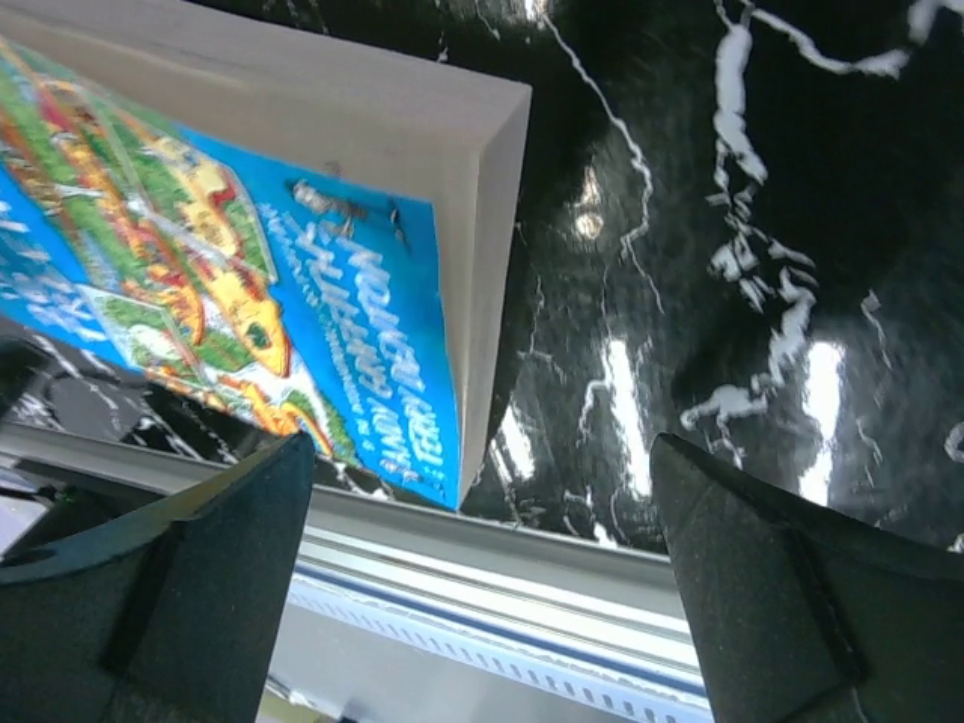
how far is the hand from the blue cover near (262, 285) at the finger tips
Answer: 6.6 centimetres.
